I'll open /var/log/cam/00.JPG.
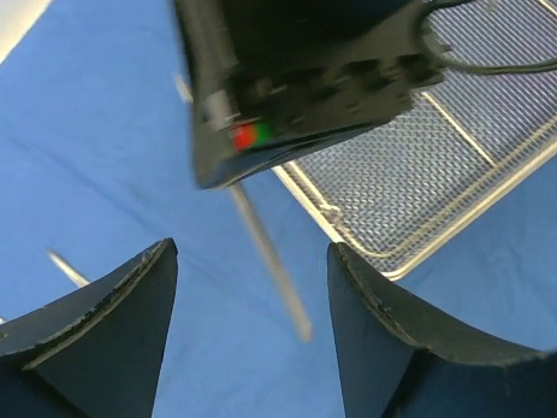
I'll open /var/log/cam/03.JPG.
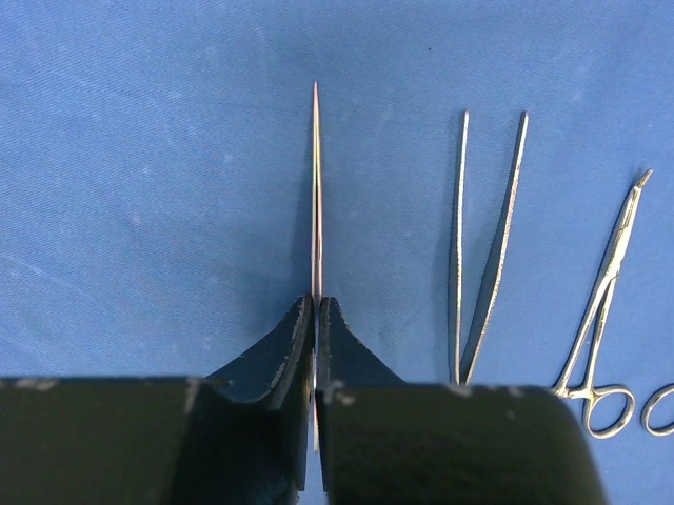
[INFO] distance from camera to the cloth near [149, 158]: 13.5 centimetres
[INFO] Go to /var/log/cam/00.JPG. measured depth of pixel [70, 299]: 9.5 centimetres
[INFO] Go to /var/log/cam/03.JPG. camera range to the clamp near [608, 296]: 17.0 centimetres
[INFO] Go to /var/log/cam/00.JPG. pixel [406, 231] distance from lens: 44.9 centimetres
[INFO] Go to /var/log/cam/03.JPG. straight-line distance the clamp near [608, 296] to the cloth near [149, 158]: 18.4 centimetres
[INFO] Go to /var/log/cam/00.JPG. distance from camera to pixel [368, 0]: 11.0 centimetres
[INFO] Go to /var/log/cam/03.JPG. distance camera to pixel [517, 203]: 15.2 centimetres
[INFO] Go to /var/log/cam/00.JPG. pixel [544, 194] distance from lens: 44.4 centimetres
